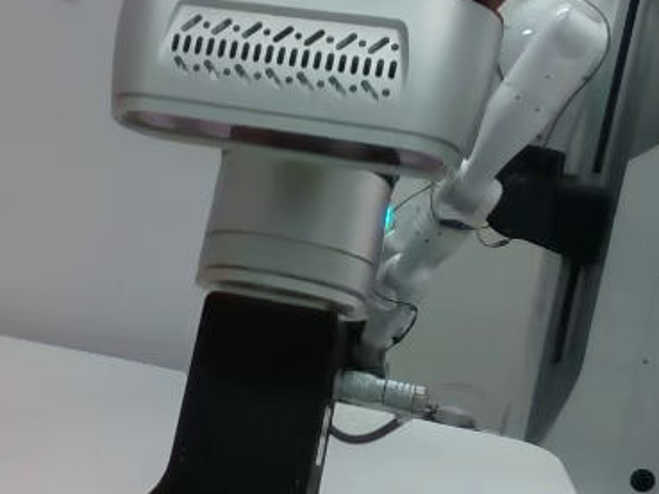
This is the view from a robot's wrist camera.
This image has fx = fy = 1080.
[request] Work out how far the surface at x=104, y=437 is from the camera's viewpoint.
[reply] 63.2 cm.
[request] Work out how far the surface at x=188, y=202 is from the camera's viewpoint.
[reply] 79.8 cm.
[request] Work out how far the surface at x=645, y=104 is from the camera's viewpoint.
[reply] 194.8 cm.
